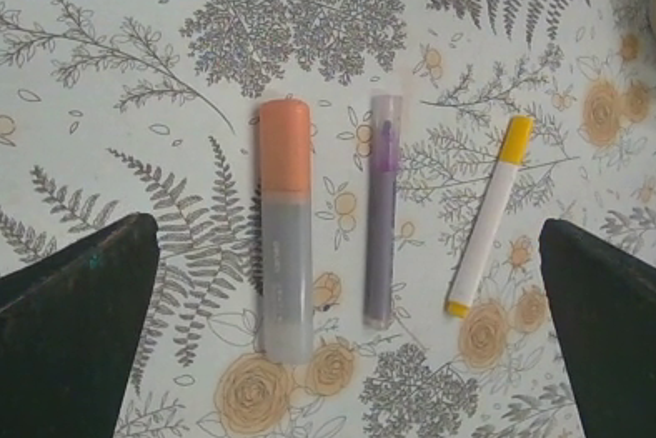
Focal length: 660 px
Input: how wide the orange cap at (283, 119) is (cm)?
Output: 2.2 centimetres
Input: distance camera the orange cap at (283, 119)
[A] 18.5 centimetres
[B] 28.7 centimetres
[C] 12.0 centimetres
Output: B
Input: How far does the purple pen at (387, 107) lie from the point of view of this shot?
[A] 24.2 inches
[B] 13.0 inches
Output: B
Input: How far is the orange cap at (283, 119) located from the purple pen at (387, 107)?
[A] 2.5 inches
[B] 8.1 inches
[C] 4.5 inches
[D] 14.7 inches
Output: A
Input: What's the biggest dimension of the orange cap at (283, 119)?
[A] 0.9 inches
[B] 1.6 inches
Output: B
